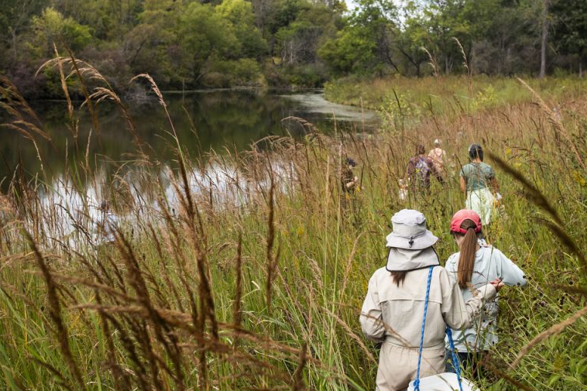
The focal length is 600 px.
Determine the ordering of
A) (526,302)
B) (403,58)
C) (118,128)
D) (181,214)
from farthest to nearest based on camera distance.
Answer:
(403,58) → (118,128) → (526,302) → (181,214)

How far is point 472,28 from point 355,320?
134 ft

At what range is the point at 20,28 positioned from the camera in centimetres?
4274

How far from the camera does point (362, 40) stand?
47.0m

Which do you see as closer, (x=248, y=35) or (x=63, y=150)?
(x=63, y=150)

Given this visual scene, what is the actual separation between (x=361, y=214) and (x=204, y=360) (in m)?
3.24

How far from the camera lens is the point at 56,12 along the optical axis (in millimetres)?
48738

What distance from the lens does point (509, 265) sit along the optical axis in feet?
9.35

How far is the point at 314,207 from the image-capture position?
3842 mm

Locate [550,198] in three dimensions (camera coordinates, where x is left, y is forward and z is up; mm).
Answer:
(-1569, 3540, -20)

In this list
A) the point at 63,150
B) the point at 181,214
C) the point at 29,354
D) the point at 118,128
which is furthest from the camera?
the point at 118,128

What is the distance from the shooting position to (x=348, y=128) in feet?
16.4

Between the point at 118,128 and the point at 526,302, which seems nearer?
the point at 526,302

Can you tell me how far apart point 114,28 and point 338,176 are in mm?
60784

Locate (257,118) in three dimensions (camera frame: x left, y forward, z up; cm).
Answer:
(182, 3108, 396)

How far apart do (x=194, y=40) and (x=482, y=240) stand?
2683 inches

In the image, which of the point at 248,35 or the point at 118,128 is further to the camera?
the point at 248,35

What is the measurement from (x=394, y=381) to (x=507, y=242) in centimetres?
114

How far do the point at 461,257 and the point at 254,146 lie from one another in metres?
2.43

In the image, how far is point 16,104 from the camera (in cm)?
276

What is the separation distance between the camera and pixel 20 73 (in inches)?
1498

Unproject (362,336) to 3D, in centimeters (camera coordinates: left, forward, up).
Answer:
(-35, 298, -70)

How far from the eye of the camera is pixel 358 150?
16.1ft
